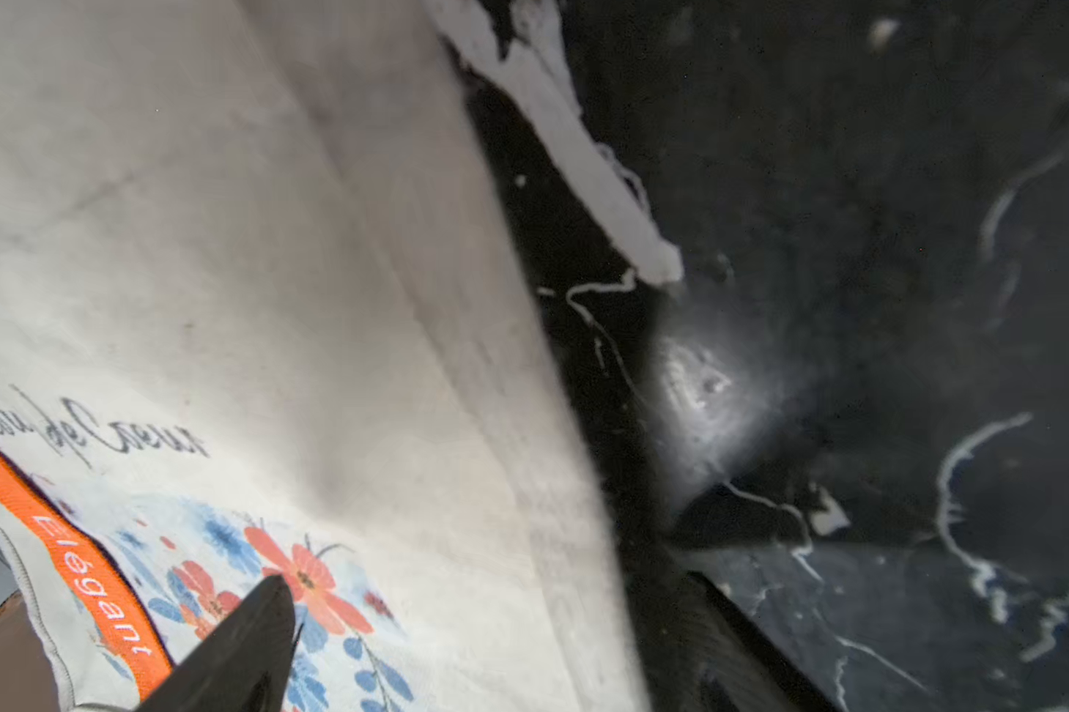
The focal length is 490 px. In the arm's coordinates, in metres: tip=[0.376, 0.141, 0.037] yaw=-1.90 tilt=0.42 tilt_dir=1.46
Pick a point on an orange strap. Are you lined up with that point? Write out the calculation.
Orange strap: pixel (83, 566)
Where the gripper would land: (531, 499)
Gap right in the image: about -0.197 m
Gap up in the image: about -0.112 m
Image right, in the arm's axes = (cos(yaw), sin(yaw)) = (cos(-1.90), sin(-1.90)) = (-0.323, -0.946)
Image up, in the arm's axes = (-sin(yaw), cos(yaw)) = (0.946, -0.323)
Move = gap right * image right + gap up * image up = -0.197 * (-0.323, -0.946) + (-0.112) * (0.946, -0.323) = (-0.042, 0.223) m
Goal = tip + move = (0.376, 0.141) + (-0.042, 0.223) = (0.334, 0.364) m
Distance to move = sqrt((-0.042)^2 + 0.223^2) = 0.227 m
Lined up (within 0.02 m)? 0.227 >= 0.02, so no
